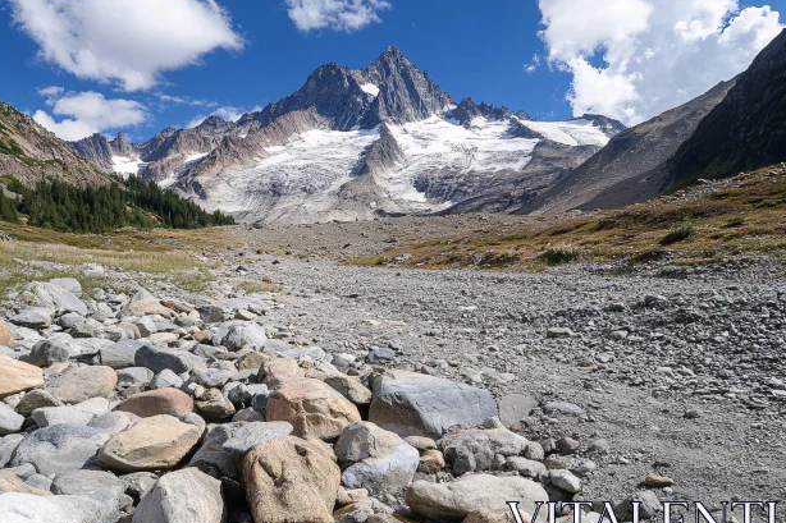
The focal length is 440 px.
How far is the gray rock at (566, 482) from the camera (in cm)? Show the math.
Edge pixels: (548, 472), (581, 488)
Actual span ≈ 35.9 cm
Span in pixels = √((581 - 548)² + (488 - 472)²) = 37 px
Distance = focal length · actual span / span in pixels = 440 · 35.9 / 37 = 426.9 cm
